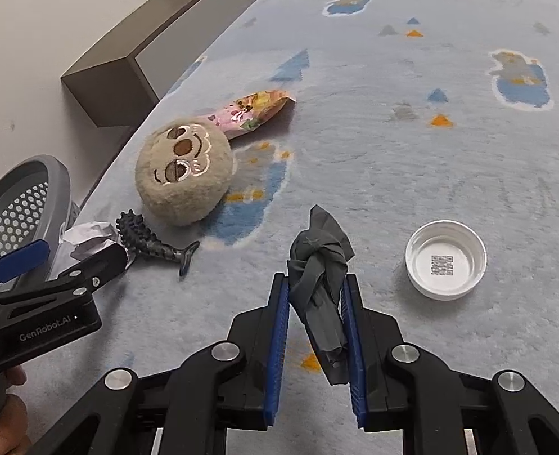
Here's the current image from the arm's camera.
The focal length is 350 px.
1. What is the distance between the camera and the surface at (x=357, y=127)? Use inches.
The surface at (x=357, y=127) sits about 9.0 inches away.
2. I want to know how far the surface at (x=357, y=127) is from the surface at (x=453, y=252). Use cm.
Close to 11.3 centimeters.
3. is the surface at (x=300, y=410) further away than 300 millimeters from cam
no
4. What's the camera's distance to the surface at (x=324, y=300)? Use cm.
Roughly 11.2 centimeters from the viewpoint.
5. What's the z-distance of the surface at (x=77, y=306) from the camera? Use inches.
The depth is 5.3 inches.
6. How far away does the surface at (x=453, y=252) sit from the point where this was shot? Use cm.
16.1 centimeters, roughly.
